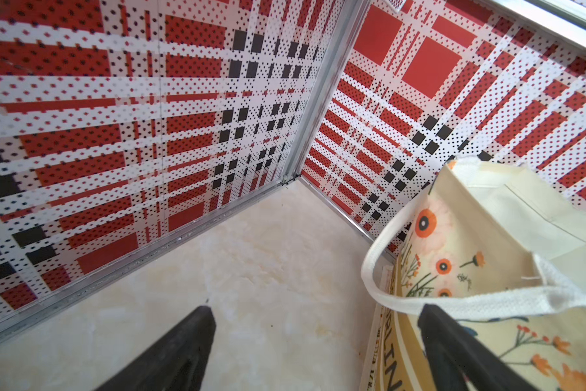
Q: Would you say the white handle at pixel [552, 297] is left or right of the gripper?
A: Right
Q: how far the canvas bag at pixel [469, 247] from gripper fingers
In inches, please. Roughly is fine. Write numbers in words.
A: Six inches
